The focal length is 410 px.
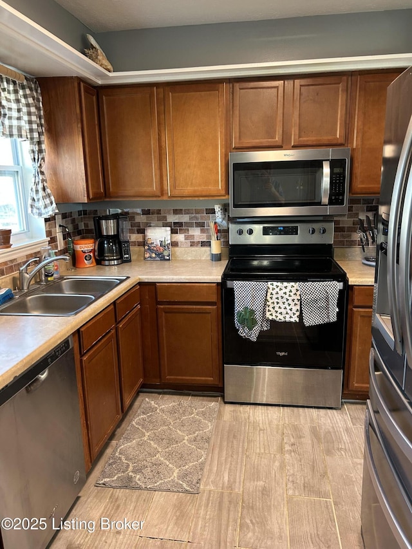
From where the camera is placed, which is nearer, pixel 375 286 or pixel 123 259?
pixel 375 286

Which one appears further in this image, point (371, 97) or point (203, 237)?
point (203, 237)

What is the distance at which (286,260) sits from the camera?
9.72 ft

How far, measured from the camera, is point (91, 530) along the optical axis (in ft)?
5.90

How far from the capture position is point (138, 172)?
2.92m

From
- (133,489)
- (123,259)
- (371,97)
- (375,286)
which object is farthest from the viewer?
(123,259)

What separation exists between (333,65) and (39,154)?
194cm

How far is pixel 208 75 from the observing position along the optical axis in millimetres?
2666

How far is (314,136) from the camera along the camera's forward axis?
269 centimetres

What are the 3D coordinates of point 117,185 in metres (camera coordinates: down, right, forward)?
(-0.65, -0.64, 2.96)

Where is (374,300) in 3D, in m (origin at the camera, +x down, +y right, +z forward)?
(0.10, 0.62, 1.50)

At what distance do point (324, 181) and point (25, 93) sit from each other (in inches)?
75.7

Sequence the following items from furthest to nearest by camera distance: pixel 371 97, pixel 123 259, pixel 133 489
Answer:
pixel 123 259, pixel 371 97, pixel 133 489

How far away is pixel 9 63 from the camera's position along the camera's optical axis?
229 cm

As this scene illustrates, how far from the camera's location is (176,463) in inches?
86.7

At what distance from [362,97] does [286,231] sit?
99cm

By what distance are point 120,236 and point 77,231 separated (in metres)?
0.38

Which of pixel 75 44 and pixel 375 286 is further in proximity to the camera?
pixel 75 44

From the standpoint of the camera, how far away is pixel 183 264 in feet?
10.1

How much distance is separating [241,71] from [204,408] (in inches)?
87.3

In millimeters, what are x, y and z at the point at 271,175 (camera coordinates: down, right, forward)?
(-663, 437, 2717)

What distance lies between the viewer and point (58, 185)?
274 cm

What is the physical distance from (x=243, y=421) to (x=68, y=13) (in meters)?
2.82
